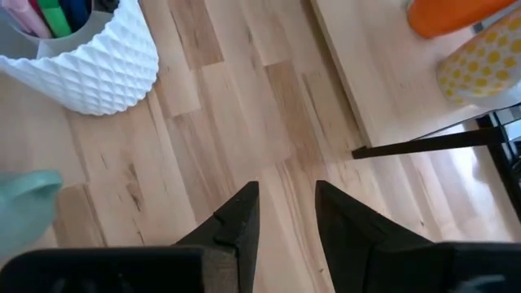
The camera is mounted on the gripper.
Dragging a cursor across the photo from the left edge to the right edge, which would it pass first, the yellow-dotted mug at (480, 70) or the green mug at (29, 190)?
The green mug.
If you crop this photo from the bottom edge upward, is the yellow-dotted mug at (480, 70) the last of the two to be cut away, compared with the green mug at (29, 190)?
Yes.
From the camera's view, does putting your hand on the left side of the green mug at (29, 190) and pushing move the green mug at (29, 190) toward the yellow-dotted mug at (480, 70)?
Yes.
